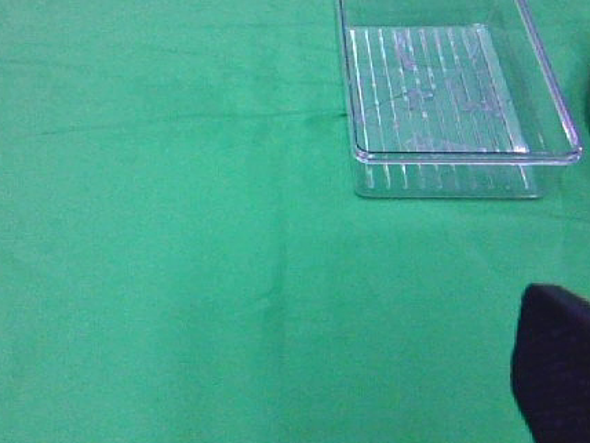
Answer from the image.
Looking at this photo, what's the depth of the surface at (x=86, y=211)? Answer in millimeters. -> 430 millimeters
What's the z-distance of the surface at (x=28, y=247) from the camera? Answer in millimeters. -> 413 millimeters
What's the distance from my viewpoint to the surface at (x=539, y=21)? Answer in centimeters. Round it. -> 56 centimeters
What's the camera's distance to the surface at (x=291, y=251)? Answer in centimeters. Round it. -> 42 centimeters
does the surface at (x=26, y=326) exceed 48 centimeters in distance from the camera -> no
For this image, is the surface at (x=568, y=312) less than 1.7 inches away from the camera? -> no
